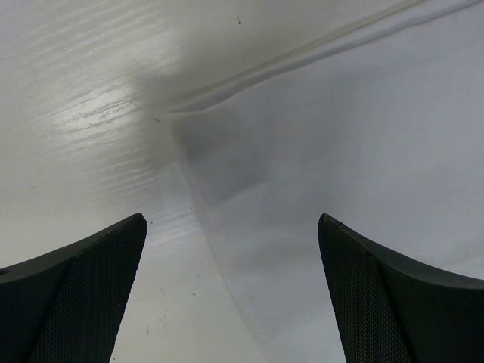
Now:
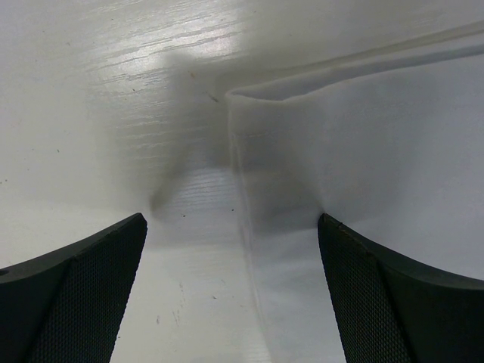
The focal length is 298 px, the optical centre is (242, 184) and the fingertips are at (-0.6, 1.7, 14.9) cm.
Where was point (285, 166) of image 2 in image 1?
[222, 162]
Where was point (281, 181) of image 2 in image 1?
[223, 175]
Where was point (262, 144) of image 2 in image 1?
[199, 146]
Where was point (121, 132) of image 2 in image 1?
[86, 160]
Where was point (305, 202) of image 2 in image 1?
[247, 190]
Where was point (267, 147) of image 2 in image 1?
[204, 149]
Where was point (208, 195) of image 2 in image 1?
[167, 199]
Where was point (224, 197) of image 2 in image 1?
[181, 198]
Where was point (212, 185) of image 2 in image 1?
[168, 189]
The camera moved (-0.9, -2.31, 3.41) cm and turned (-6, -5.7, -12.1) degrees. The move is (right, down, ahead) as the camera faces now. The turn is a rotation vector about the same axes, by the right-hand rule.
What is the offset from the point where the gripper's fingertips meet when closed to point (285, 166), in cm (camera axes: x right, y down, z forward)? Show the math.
Same point in image 1: (222, 162)
Lens distortion: small
Without the rotation = (222, 162) rotated by (6, 5.7, 12.1) degrees = (260, 130)
Shift in y = 130 − 166 = -36 px
Pixels from centre = 130 − 184 = -54 px
Depth = (focal length × move down − pixels from centre × move ahead) / shift = (298 × (-2.31) − (-54) × 3.41) / (-36) = (-688.38 − (-184.14)) / (-36) = -504.24 / (-36) = 14.0 cm
Right of the camera = (x − centre x) × depth / focal length = (285 − 242) × 14.0 / 298 = 2.0 cm
Down from the camera = (y − centre y) × depth / focal length = (166 − 184) × 14.0 / 298 = -0.8 cm
From the fingertips = (right, down, depth) − fingertips = (2.0, -0.8, 14.0) − (-0.6, 1.7, 14.9) = (2.6, -2.5, -0.9) cm
Is that point where the fingertips would close? no
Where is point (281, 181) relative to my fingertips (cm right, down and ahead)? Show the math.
Same point in image 1: (223, 175)
Lens distortion: small
Without the rotation = (223, 175) rotated by (6, 5.7, 12.1) degrees = (258, 143)
Shift in y = 143 − 181 = -38 px
Pixels from centre = 143 − 184 = -41 px
Depth = (focal length × move down − pixels from centre × move ahead) / shift = (298 × (-2.31) − (-41) × 3.41) / (-38) = (-688.38 − (-139.81)) / (-38) = -548.57 / (-38) = 14.4 cm
Right of the camera = (x − centre x) × depth / focal length = (281 − 242) × 14.4 / 298 = 1.9 cm
Down from the camera = (y − centre y) × depth / focal length = (181 − 184) × 14.4 / 298 = -0.1 cm
From the fingertips = (right, down, depth) − fingertips = (1.9, -0.1, 14.4) − (-0.6, 1.7, 14.9) = (2.5, -1.8, -0.5) cm
Is that point where the fingertips would close? maybe
